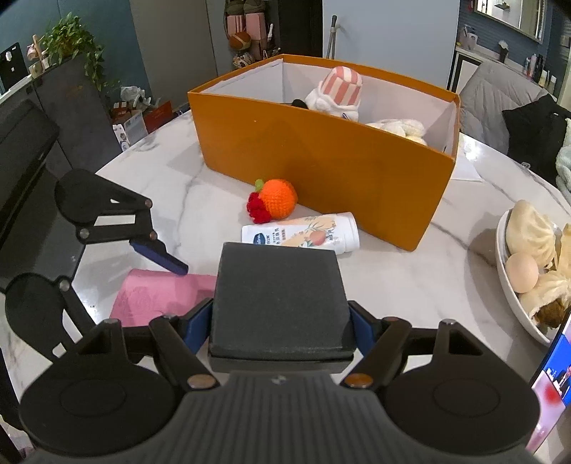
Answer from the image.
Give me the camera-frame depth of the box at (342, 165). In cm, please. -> 23.0 cm
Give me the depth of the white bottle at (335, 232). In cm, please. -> 24.2 cm
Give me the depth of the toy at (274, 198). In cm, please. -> 26.5 cm
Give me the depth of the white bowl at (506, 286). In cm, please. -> 17.8 cm
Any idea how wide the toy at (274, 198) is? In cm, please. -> 5.1 cm
